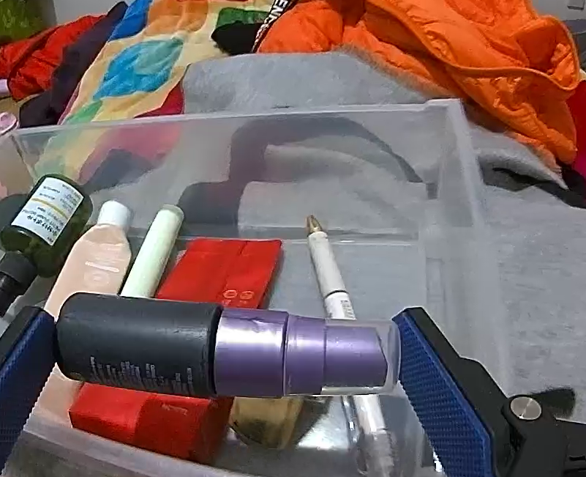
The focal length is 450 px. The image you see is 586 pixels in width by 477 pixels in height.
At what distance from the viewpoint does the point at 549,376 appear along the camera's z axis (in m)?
0.166

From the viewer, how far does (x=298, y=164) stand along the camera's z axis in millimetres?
219

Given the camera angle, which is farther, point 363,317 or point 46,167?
point 46,167

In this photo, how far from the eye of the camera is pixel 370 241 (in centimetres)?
23.7

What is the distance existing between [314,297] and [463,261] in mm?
79

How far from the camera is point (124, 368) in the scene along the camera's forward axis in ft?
0.343

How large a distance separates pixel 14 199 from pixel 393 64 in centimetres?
35.3

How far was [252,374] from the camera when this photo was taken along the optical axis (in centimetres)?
10.5

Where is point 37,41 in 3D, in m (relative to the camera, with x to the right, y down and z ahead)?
(-0.703, -0.547, 1.030)

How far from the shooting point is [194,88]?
0.394 meters

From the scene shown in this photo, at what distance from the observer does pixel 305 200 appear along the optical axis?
0.235 m

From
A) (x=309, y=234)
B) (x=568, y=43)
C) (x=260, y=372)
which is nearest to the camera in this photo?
(x=260, y=372)

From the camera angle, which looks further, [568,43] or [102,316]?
[568,43]

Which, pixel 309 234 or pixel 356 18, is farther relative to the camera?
pixel 356 18

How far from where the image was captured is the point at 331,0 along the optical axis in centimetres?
47.1

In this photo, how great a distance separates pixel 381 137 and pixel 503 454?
0.158 m

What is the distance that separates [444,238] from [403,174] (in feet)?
0.120

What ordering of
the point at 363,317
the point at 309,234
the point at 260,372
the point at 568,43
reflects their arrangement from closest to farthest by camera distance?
the point at 260,372 → the point at 363,317 → the point at 309,234 → the point at 568,43

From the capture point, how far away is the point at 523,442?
2.67 inches

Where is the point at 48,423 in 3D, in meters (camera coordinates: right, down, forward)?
(-0.066, 0.055, 0.107)

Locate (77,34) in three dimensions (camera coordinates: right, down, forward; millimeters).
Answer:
(-554, -532, 1001)

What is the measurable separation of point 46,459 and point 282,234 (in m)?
0.166

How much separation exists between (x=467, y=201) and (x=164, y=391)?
11.7cm
